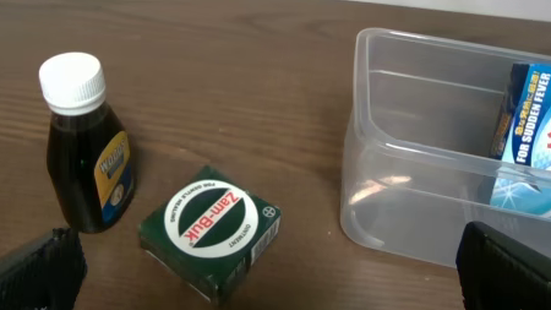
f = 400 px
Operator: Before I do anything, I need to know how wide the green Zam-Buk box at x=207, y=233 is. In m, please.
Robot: 0.063 m
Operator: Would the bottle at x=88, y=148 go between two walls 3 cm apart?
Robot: no
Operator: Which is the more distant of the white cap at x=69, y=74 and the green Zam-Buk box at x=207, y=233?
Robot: the green Zam-Buk box
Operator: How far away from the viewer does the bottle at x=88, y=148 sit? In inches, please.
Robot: 8.5 in
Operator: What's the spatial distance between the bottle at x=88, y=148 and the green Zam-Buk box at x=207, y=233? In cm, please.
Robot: 8.2 cm
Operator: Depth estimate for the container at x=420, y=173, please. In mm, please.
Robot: 201 mm
